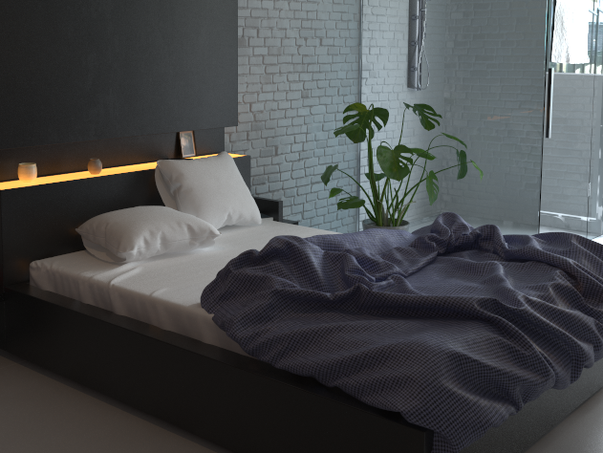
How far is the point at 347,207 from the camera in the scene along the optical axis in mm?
5397

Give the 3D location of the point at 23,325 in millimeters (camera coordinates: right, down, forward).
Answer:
(-1218, 433, 3684)

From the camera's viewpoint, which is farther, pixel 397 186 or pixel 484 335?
pixel 397 186

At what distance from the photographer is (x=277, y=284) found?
3021 mm

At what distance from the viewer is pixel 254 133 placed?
5373 millimetres

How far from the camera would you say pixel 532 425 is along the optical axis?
10.0ft

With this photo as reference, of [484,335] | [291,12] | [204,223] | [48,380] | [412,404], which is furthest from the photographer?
[291,12]

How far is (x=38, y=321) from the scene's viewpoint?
3.60 metres

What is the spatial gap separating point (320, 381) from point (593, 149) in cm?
411

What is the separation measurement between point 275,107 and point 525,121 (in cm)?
160

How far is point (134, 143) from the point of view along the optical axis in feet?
14.8

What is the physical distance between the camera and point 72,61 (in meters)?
3.98

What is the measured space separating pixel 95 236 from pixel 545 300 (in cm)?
201

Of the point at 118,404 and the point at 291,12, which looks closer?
the point at 118,404

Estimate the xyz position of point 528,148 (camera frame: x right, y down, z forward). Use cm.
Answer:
(145, -50, 549)

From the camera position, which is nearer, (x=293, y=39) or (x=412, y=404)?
(x=412, y=404)

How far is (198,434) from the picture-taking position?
10.0 feet

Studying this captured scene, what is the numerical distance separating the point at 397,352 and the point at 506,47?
3.41m

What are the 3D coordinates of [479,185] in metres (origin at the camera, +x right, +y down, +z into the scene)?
(1.19, -0.28, 5.75)

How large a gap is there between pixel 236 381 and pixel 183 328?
39 centimetres

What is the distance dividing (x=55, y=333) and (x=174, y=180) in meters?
1.08

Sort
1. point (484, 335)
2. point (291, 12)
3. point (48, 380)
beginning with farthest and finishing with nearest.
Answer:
point (291, 12)
point (48, 380)
point (484, 335)

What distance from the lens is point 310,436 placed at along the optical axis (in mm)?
2718
